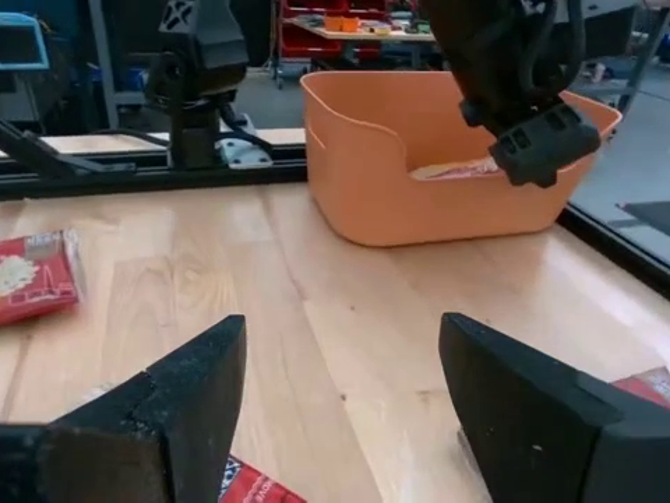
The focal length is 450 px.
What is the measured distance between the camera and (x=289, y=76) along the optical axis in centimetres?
366.2

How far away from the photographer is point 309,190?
495 millimetres

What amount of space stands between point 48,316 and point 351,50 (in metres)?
2.818

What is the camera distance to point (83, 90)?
7.424 feet

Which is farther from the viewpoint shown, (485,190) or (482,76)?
(485,190)

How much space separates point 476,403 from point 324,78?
1.347 ft

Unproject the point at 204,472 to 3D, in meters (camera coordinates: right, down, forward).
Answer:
(-0.022, 0.037, 0.073)

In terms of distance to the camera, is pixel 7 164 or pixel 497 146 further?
pixel 7 164

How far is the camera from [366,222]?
386 millimetres

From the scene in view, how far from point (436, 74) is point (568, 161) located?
0.246 m

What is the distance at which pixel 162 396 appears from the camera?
0.208 feet

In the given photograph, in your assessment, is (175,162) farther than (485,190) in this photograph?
Yes

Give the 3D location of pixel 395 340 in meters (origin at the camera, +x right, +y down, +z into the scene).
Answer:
(0.041, 0.061, 0.316)

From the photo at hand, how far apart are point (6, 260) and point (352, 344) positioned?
26.1cm

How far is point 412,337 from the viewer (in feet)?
1.049

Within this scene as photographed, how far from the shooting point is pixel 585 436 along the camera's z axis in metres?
0.062

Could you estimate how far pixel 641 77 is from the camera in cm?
345.1
